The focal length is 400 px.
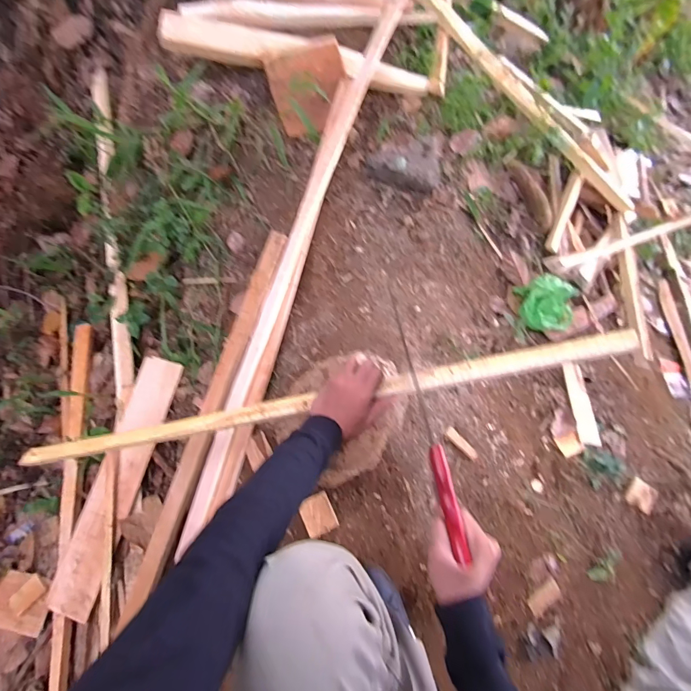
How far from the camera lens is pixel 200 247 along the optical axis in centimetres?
95.0

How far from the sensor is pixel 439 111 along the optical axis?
106.3 centimetres

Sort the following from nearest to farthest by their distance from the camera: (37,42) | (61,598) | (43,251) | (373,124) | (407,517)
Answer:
(407,517), (61,598), (373,124), (43,251), (37,42)

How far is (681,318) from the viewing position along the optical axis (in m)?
1.25

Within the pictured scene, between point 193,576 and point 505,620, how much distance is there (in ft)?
2.23

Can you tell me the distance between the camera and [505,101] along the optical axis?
116.3 cm

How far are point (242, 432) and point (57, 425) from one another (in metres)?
0.63

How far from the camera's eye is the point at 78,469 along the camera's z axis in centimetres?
93.9

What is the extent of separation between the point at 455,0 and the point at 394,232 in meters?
0.85

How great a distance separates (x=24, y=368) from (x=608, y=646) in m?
1.58

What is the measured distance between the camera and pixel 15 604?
0.85m

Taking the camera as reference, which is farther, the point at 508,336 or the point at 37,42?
the point at 37,42

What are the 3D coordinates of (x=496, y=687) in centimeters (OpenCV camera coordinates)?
(15.5, 34.9, 40.8)

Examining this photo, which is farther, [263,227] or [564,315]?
[564,315]

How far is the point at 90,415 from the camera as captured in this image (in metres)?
1.01

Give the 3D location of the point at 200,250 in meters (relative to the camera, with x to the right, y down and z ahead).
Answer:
(-0.346, -0.227, 0.955)

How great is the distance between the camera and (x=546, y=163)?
125.1cm

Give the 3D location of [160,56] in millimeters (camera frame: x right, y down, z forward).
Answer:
(-488, -765, 1055)

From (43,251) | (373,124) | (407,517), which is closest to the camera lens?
(407,517)

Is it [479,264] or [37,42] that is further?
[37,42]

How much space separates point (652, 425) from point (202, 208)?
124.9 centimetres

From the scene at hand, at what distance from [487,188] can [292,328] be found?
64.3 cm

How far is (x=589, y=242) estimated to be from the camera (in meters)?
1.24
